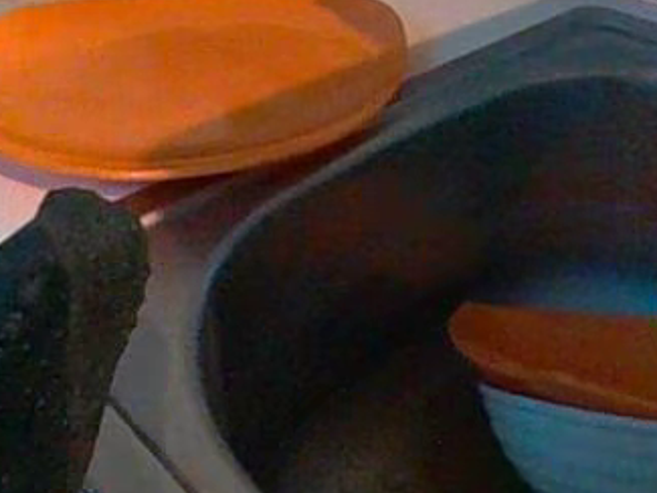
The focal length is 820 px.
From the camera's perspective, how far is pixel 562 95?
0.44m

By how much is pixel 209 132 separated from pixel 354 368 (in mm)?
149

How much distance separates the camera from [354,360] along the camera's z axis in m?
0.43

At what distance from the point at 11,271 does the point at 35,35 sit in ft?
1.34

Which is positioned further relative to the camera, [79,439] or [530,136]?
[530,136]

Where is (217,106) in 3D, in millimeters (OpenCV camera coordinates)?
(-53, -68, 387)

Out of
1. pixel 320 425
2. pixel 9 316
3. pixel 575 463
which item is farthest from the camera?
pixel 320 425

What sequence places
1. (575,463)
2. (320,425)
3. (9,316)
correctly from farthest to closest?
(320,425) > (575,463) > (9,316)

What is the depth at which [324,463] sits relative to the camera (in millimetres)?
427

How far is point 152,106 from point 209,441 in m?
0.20

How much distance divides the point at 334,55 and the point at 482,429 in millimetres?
216

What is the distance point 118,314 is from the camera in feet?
0.31

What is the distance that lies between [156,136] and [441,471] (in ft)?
0.73

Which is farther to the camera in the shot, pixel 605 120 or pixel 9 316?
pixel 605 120

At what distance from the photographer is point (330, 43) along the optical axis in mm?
435

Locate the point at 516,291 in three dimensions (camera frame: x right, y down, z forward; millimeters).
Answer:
(114, 27, 488)

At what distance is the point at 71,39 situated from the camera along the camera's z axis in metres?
0.45

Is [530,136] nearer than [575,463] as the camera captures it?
No

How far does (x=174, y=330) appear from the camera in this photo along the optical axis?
0.29 metres

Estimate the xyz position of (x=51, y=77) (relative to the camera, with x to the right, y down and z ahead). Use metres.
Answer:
(-0.142, -0.087, 0.416)

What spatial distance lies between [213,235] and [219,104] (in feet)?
0.29

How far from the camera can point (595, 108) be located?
449mm

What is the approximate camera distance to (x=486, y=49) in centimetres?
46.0
